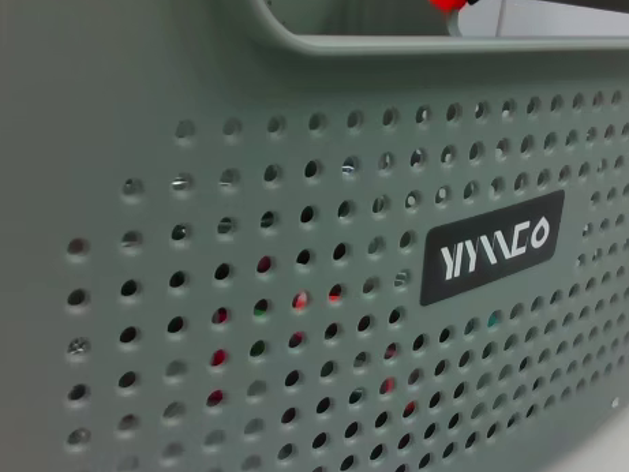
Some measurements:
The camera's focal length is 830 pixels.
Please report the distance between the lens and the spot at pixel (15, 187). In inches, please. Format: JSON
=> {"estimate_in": 5.5}
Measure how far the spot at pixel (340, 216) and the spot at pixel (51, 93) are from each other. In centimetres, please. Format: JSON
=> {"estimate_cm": 7.2}
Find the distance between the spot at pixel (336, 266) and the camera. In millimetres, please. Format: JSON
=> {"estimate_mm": 190}
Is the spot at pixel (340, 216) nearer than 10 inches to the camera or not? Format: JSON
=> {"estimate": true}
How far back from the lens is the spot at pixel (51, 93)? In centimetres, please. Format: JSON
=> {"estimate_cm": 13.8}
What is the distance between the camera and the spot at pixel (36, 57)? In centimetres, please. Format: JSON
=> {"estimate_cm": 13.4}
